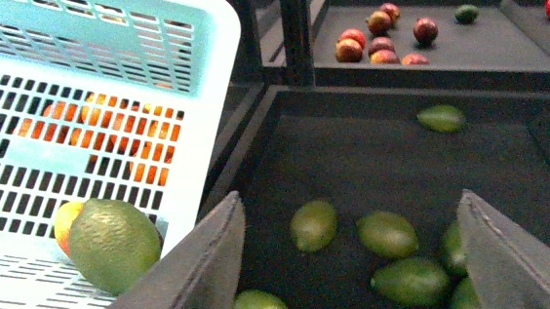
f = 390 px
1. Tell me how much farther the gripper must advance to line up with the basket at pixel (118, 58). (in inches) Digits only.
11.8
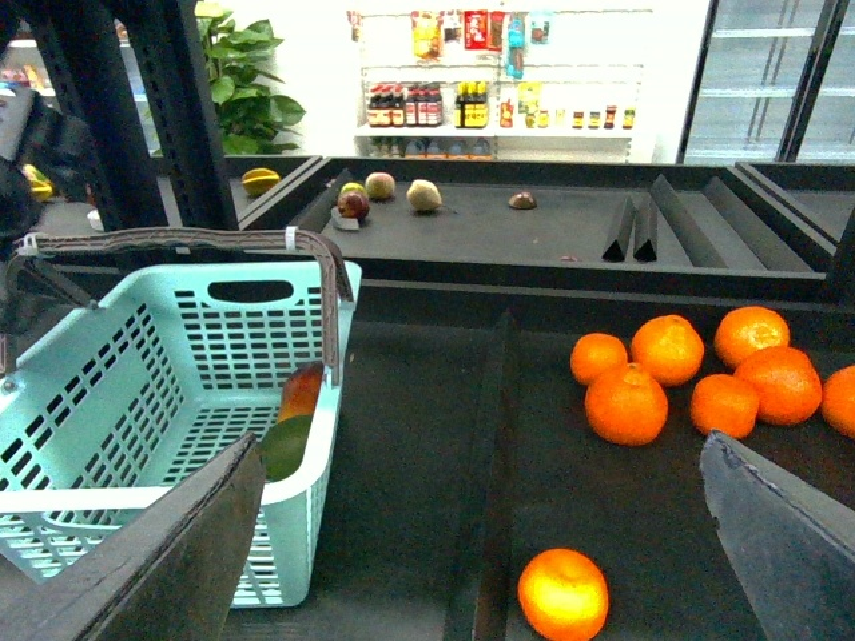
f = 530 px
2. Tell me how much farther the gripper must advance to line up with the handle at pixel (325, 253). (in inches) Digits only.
14.5
